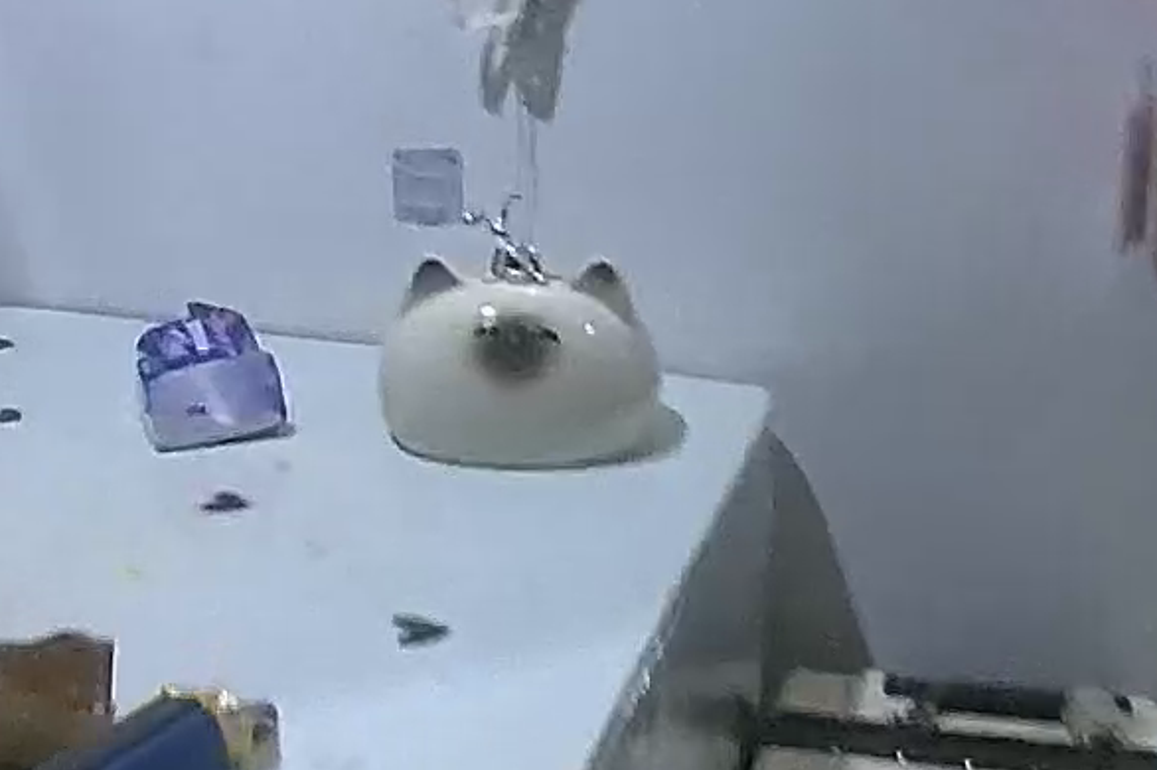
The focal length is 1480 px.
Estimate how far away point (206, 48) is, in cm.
109.9
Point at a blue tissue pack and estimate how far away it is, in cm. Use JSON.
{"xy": [214, 389], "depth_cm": 91.2}
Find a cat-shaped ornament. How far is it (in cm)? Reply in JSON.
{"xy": [500, 372], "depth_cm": 88.8}
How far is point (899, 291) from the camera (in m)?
1.040
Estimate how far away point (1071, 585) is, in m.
1.067
